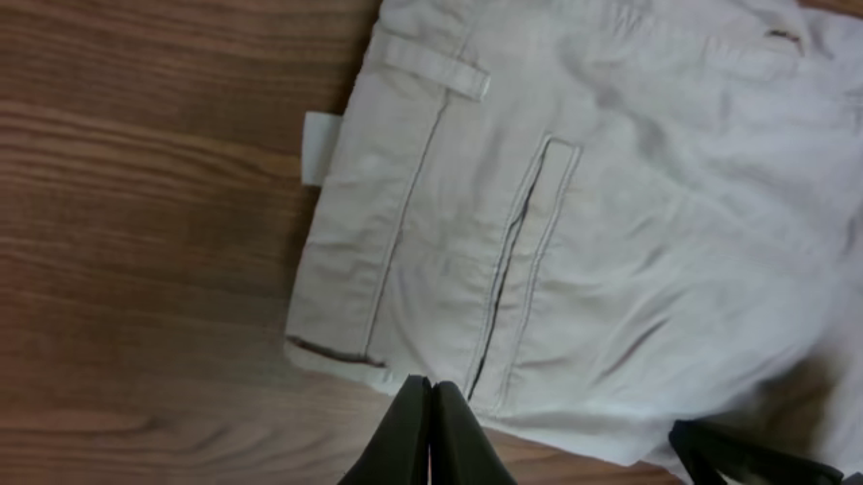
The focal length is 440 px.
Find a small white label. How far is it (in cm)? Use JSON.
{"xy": [320, 146], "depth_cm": 22.2}
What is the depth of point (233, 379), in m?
0.249
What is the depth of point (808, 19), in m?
0.235
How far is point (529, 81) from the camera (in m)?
0.210
